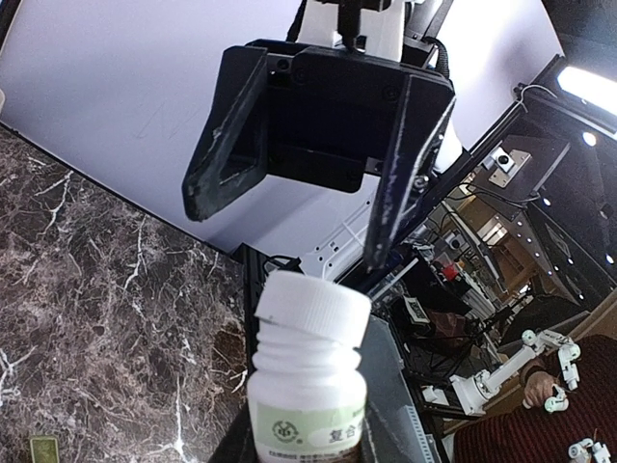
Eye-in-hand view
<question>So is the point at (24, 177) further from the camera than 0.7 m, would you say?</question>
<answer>no</answer>
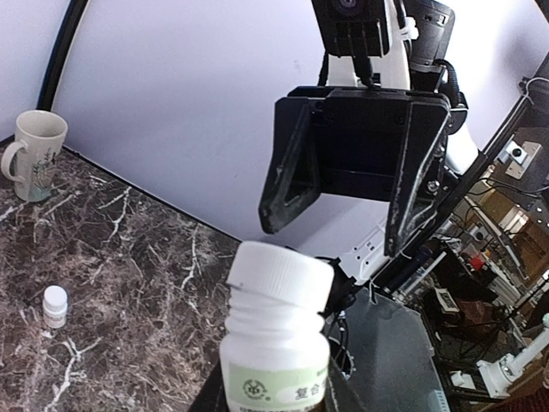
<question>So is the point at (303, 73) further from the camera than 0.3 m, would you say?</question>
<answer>yes</answer>
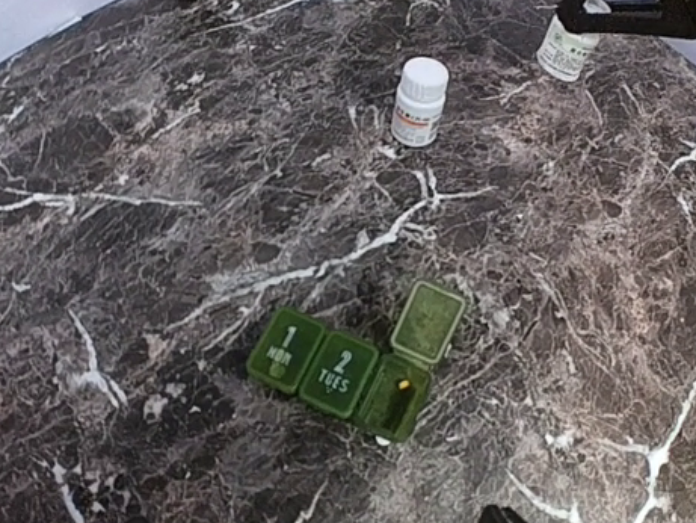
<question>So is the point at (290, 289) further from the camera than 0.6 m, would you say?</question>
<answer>no</answer>
